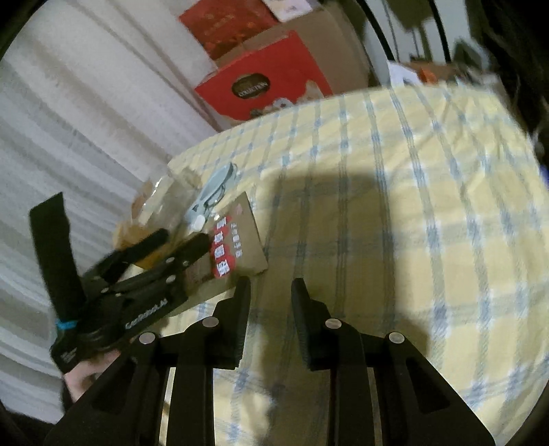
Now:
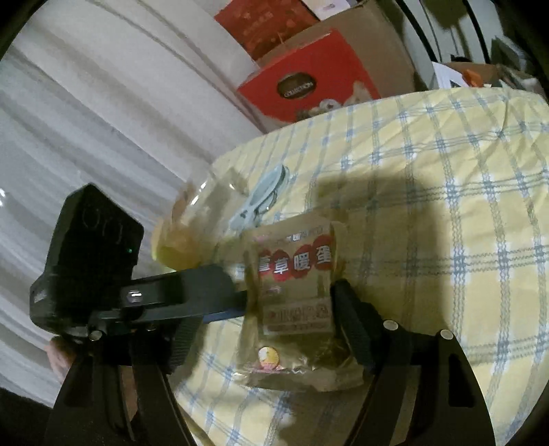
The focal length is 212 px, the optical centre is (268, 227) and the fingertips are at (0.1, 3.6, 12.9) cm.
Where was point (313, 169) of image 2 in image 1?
[257, 165]
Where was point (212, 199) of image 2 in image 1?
[168, 197]
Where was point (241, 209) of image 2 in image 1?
[193, 204]
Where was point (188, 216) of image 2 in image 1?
[145, 213]
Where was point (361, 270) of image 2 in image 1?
[298, 252]
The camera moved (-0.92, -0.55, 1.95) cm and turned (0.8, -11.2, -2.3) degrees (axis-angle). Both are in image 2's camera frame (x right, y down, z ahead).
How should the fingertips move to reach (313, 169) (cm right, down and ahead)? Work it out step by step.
Same point in image 1: (257, 165)
Lens distortion: too large to triangulate
Depth ≈ 19.2 cm
Right of the camera ≈ 4.2 cm
Down from the camera ≈ -5.5 cm
Offset = (right, down, depth) − fingertips = (4.2, -5.5, 19.2) − (0.1, 3.6, 12.9) = (4.1, -9.1, 6.3) cm
If I closed now, would that point be between the fingertips? no
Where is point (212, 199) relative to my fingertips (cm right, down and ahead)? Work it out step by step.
Same point in image 1: (168, 197)
Lens distortion: small
With the camera's turn undone = (168, 197) rotated by (-0.8, 11.2, 2.3) degrees = (216, 199)
Disparity in x = 216 − 212 = 4 px, too small to triangulate
Depth ≈ 21.1 cm
Right of the camera ≈ -5.8 cm
Down from the camera ≈ -2.9 cm
Offset = (right, down, depth) − fingertips = (-5.8, -2.9, 21.1) − (0.1, 3.6, 12.9) = (-5.9, -6.5, 8.2) cm
If I closed now, would that point be between the fingertips? no
